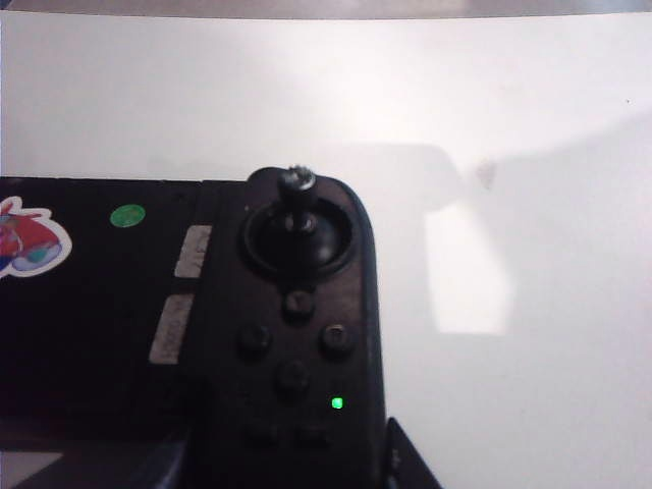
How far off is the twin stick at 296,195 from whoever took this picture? Roughly 4.3 in.
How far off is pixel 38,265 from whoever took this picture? Roughly 5.1 in.
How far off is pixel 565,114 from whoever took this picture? Roughly 8.2 in.
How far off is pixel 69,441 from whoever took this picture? Roughly 4.1 in.
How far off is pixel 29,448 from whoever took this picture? Roughly 4.4 in.
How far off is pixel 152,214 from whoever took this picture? Roughly 5.6 in.
